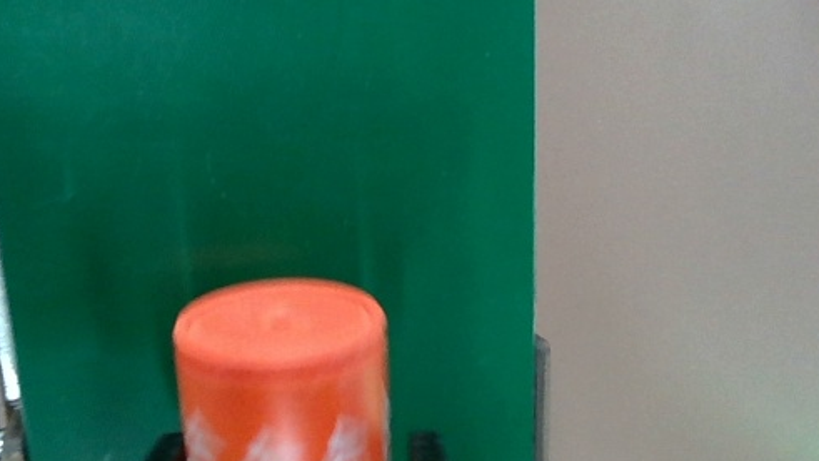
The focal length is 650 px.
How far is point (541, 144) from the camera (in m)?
0.279
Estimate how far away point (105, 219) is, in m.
0.160
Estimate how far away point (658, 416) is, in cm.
32.3
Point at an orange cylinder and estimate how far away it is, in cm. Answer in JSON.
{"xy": [282, 368], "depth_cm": 12.0}
